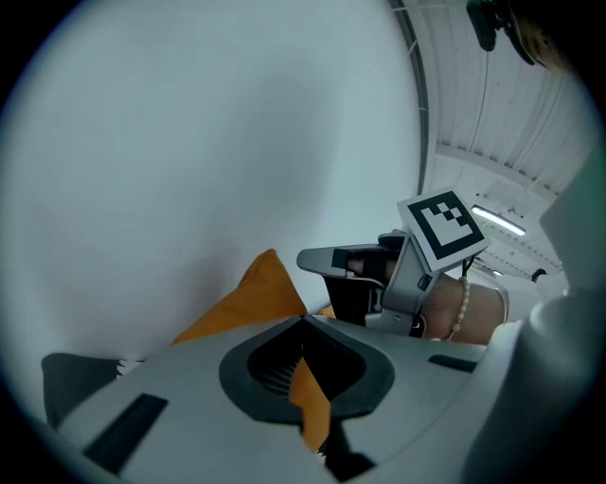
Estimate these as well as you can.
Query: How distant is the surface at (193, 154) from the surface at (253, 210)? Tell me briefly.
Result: ~111 millimetres
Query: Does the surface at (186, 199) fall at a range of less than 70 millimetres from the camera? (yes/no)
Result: No
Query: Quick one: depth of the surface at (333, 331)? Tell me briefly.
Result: About 79 millimetres.
